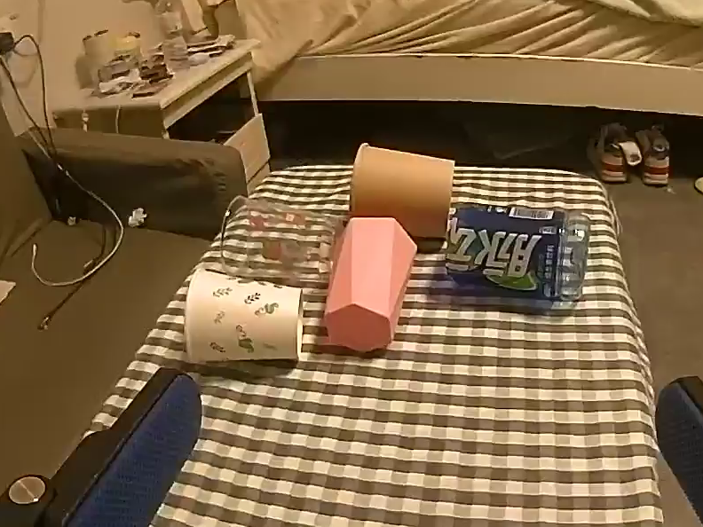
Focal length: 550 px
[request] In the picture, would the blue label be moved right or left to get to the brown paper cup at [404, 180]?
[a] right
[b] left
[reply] b
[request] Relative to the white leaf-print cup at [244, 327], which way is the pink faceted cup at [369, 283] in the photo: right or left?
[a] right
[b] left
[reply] a
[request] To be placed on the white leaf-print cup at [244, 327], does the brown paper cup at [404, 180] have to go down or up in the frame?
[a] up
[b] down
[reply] b
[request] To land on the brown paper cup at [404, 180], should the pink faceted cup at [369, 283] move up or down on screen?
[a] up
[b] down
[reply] a
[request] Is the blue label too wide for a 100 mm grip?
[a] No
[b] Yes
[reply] a
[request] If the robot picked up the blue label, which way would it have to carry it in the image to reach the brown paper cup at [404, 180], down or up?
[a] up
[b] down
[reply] a
